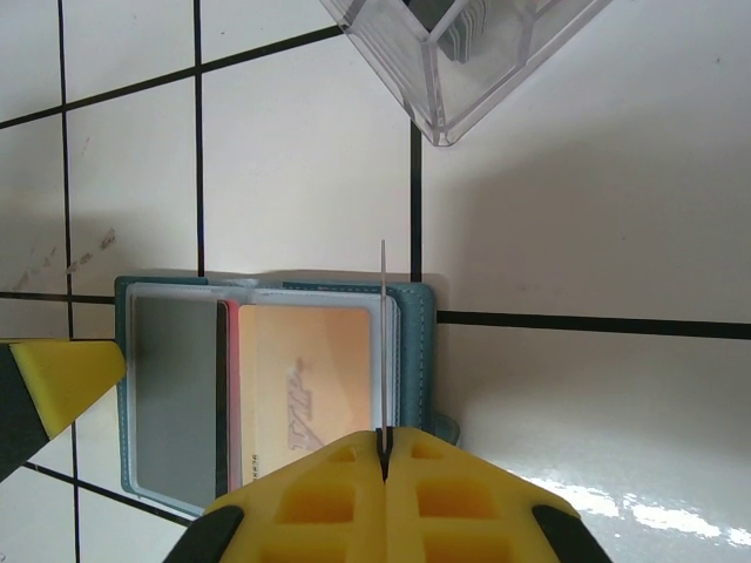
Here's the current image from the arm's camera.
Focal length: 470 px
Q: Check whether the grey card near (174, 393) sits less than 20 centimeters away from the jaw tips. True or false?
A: true
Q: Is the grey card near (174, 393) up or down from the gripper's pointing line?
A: down
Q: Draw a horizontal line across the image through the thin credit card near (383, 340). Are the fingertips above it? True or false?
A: false
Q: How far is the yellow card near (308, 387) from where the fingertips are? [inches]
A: 2.8 inches
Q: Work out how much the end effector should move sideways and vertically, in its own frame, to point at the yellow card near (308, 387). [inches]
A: left 1.0 inches / down 1.2 inches
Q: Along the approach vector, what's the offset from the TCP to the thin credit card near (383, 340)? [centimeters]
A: 5.6 centimeters
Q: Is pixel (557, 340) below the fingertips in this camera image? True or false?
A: false
